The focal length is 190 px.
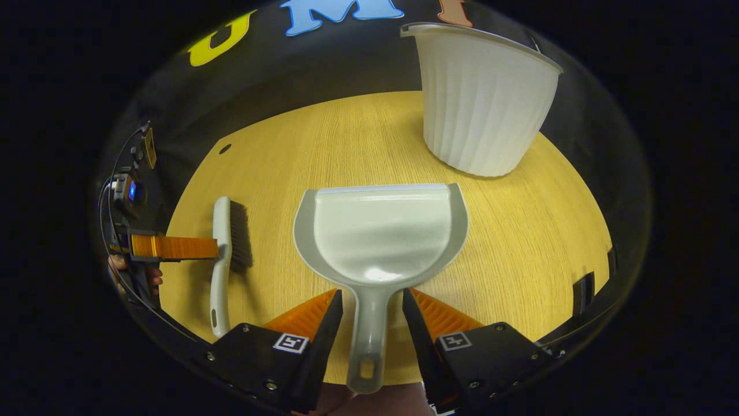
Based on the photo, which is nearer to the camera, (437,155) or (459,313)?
(459,313)

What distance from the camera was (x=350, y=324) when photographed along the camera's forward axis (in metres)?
0.156

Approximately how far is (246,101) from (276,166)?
0.401 meters

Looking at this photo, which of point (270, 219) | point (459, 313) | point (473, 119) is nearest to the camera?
point (459, 313)

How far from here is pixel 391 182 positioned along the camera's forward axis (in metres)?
0.256

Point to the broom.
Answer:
(222,255)

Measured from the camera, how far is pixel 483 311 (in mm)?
145

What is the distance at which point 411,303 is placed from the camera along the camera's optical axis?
0.121 metres

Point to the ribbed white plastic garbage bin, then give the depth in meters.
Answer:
[482,104], 0.131 meters

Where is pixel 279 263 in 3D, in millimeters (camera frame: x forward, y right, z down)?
(211, -118, 75)

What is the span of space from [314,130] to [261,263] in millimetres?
337

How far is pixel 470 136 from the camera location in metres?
0.180

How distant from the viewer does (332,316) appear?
10.8 cm

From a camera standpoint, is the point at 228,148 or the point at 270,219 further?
the point at 228,148

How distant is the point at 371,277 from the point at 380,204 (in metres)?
0.099

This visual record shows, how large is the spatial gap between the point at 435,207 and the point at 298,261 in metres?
0.183

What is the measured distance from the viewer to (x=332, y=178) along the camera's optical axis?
276mm

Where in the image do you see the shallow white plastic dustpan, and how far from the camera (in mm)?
(378, 231), 210 mm

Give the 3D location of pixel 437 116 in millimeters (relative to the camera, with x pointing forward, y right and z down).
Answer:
(196, 85, -140)

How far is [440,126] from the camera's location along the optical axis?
0.674 feet
